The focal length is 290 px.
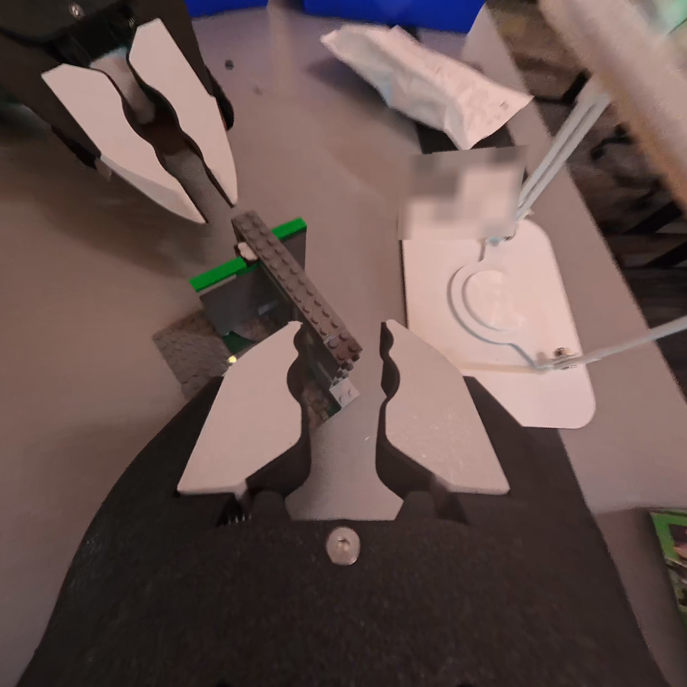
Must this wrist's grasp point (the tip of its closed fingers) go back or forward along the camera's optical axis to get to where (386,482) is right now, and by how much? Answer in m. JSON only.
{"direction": "back", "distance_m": 0.068}

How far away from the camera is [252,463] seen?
0.067 metres

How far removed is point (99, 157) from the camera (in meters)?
0.154

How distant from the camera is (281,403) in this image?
83mm

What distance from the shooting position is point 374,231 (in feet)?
0.952

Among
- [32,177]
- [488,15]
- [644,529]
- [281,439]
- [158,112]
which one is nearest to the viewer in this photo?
[281,439]

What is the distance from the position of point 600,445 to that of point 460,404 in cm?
25.4

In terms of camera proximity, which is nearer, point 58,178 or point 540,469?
point 540,469

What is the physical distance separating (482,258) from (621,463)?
0.213 meters

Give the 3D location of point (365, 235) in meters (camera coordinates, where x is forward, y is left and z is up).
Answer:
(0.287, -0.022, 0.108)

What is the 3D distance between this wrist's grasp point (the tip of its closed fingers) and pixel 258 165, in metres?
0.250

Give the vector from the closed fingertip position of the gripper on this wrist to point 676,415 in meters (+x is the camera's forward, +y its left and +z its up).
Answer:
(0.123, -0.308, -0.075)

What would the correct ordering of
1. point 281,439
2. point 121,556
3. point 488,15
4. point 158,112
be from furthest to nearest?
point 488,15, point 158,112, point 281,439, point 121,556

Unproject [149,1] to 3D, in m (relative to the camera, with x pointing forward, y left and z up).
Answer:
(0.151, 0.102, 0.179)

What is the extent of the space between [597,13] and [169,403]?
318mm

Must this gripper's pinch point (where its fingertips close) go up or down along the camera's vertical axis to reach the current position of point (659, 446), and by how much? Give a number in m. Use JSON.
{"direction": "down", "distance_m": 0.098}

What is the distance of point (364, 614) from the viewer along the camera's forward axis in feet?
0.138

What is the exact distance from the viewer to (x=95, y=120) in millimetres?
150

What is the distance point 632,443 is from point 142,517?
13.87 inches

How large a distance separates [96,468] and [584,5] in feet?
1.205

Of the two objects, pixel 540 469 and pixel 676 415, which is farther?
pixel 676 415

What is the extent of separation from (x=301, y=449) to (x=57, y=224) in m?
0.309

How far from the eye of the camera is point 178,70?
0.158m

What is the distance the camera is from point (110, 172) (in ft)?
0.809

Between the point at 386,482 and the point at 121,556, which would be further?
the point at 386,482

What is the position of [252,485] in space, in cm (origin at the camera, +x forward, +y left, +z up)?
(6.4, 2.0, -3.1)

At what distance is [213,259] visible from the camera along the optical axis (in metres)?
0.251
